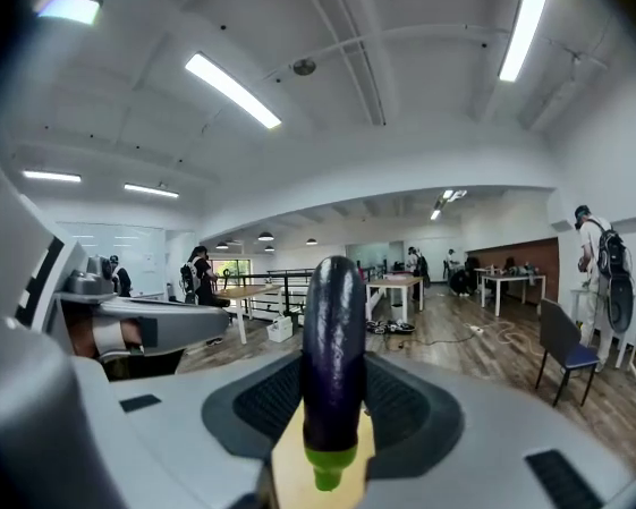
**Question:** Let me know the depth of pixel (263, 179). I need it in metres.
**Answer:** It's roughly 3.615m from the lens.

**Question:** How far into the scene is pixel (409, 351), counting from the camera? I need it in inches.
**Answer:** That's 68.0in.

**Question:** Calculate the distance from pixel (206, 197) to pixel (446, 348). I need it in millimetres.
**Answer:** It comes to 6571mm.

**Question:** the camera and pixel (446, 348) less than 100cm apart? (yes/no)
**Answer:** no

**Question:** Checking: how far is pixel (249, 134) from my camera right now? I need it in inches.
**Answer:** Somewhere near 115.3in.

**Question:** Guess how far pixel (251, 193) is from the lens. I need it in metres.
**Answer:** 3.774m or so.

